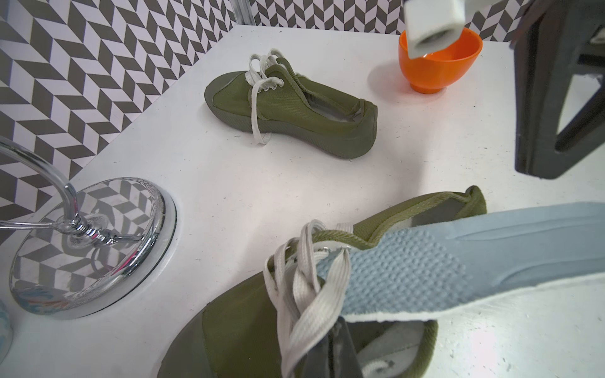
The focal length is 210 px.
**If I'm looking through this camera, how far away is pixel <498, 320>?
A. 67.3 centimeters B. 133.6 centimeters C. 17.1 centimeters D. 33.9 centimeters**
C

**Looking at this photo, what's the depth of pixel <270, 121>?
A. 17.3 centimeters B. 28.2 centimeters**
B

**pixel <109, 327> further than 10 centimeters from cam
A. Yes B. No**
A

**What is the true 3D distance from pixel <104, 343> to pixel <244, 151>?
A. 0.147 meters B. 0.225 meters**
B

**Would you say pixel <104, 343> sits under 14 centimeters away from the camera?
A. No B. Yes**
A

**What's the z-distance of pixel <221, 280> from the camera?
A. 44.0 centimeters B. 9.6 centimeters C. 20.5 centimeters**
C

